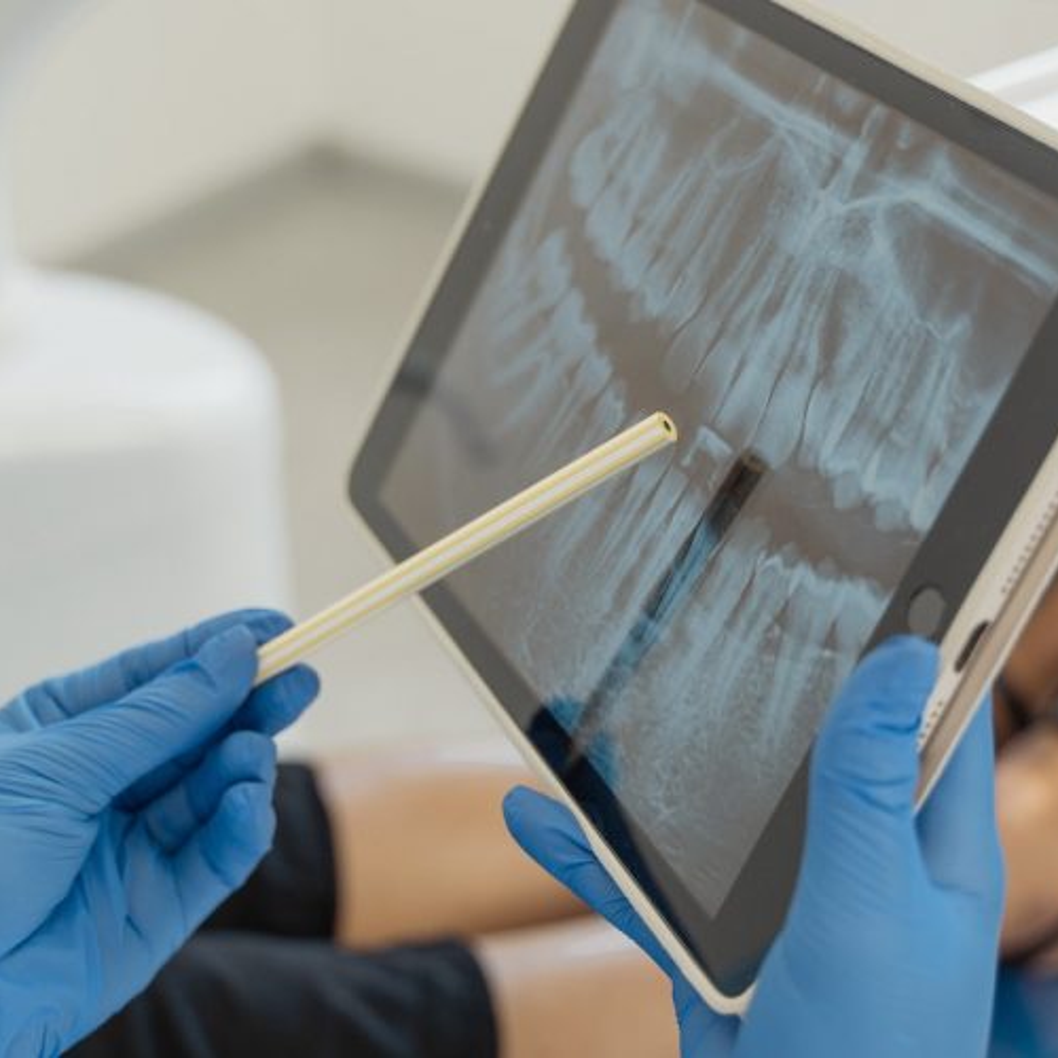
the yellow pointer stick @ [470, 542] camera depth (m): 0.57
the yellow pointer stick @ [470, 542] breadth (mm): 6
